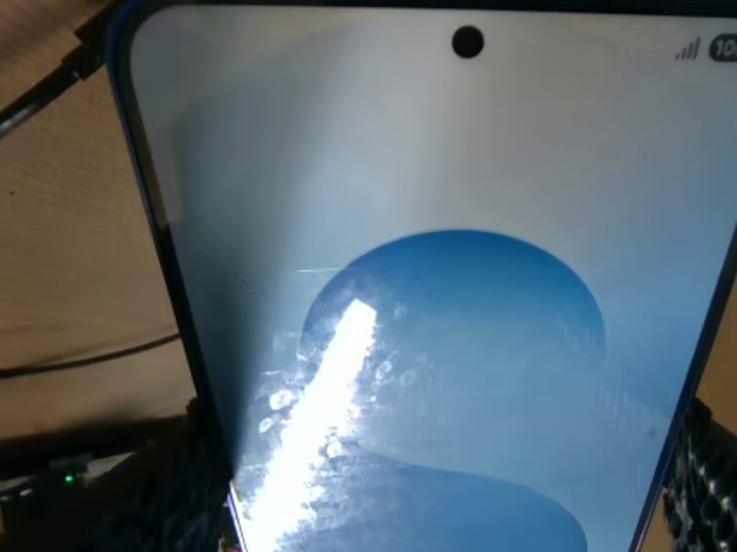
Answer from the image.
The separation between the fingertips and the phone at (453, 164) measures 53 millimetres.
